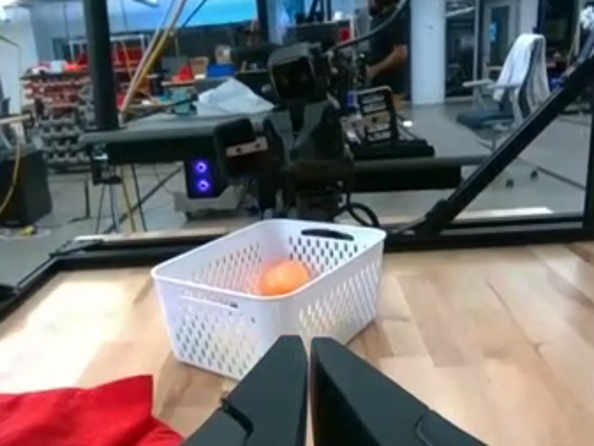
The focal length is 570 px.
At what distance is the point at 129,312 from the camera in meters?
0.61

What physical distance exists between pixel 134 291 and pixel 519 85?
172.01 inches

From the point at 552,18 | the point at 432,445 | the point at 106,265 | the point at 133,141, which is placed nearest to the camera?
the point at 432,445

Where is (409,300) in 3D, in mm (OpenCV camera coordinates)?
(116, 81, 600)

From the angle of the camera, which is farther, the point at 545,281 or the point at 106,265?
the point at 106,265

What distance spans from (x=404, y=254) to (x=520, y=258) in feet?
0.45

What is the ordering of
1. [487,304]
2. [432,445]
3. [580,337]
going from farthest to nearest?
[487,304], [580,337], [432,445]

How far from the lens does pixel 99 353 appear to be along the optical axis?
1.719 feet

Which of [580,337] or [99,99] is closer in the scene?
[580,337]

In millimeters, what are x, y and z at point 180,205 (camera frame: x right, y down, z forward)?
(-727, -107, 3516)

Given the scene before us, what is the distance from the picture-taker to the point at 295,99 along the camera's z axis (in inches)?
23.54

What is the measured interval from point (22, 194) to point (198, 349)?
3535 millimetres

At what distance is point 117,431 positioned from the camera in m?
0.38

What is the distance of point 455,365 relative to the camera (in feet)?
1.54

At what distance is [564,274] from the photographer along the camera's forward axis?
25.45 inches

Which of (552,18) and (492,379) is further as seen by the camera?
(552,18)

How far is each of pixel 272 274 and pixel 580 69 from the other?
451 mm

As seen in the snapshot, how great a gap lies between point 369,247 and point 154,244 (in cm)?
39.6

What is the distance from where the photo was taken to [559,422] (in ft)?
1.29

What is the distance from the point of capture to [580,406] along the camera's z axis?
1.343ft

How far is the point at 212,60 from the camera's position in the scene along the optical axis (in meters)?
4.36

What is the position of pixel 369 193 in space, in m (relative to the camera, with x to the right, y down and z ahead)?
(0.129, -0.053, 1.060)

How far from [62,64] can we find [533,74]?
11.796 ft
